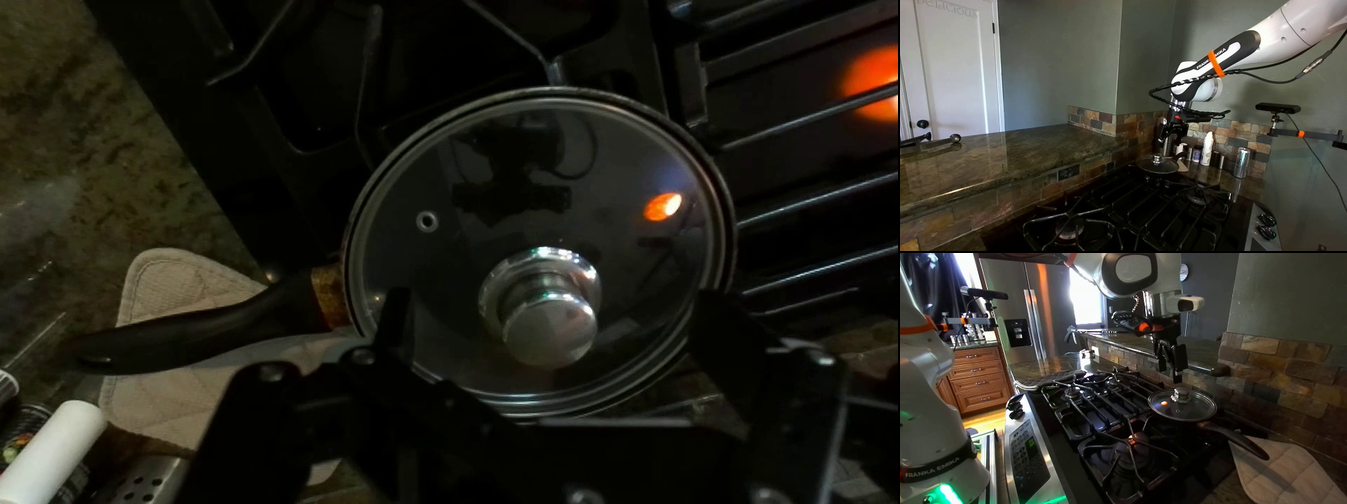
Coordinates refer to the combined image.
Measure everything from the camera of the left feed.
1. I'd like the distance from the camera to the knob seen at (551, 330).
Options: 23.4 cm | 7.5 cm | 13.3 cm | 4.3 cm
23.4 cm
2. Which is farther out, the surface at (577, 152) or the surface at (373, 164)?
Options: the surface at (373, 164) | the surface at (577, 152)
the surface at (373, 164)
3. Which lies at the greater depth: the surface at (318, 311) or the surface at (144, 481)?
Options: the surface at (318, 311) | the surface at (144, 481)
the surface at (144, 481)
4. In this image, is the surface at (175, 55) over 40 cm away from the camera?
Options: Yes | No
No
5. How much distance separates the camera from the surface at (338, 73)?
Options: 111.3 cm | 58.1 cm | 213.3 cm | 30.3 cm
30.3 cm
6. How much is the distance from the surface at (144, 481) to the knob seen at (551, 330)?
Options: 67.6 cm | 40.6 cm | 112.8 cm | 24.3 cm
40.6 cm
